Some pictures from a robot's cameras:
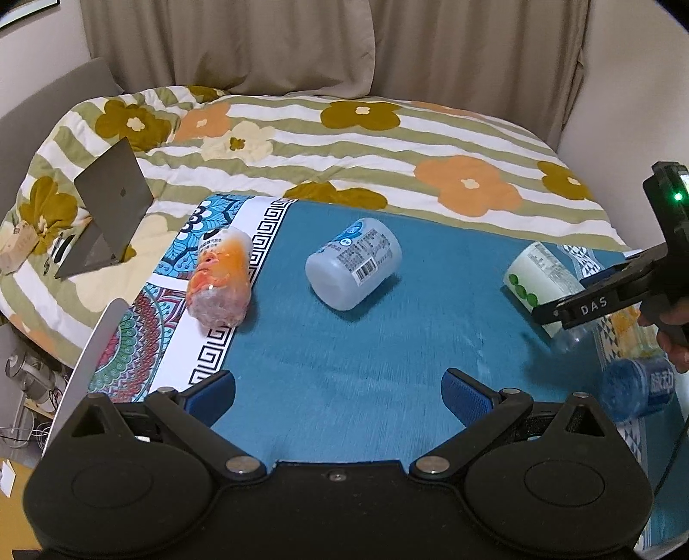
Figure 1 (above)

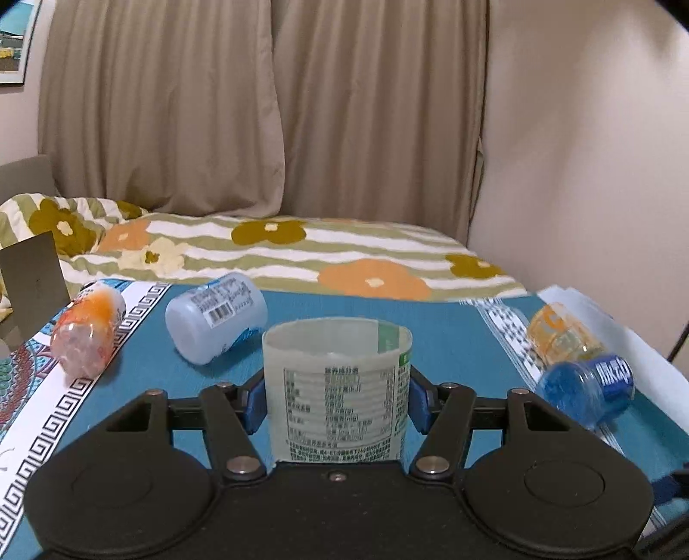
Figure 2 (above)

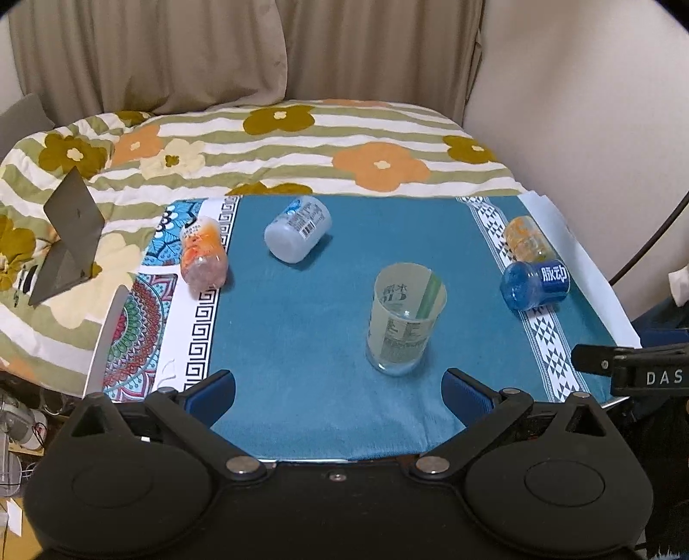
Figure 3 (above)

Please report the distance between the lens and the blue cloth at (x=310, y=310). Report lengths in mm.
372 mm
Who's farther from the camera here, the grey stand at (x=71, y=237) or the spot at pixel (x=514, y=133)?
the spot at pixel (x=514, y=133)
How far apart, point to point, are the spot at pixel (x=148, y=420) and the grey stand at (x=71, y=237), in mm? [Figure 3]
731 mm
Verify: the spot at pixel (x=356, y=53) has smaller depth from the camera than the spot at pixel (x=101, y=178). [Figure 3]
nope
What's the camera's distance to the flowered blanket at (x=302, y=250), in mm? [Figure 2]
973 mm
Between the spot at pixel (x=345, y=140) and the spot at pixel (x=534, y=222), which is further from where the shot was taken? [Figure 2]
the spot at pixel (x=345, y=140)
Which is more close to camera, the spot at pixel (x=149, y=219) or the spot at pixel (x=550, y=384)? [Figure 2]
the spot at pixel (x=550, y=384)
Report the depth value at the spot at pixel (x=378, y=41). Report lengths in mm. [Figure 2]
1052 mm
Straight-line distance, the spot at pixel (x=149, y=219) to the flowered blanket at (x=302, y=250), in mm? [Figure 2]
663 mm
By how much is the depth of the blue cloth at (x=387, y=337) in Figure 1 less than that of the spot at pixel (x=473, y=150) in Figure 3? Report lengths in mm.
709 mm
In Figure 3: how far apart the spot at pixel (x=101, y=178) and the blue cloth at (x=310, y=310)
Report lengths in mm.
1017 mm
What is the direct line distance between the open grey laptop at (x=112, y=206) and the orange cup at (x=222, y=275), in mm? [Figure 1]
529 mm
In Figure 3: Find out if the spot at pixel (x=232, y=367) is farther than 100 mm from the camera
yep
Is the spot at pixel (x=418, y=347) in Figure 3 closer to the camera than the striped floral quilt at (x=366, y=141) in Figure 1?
yep
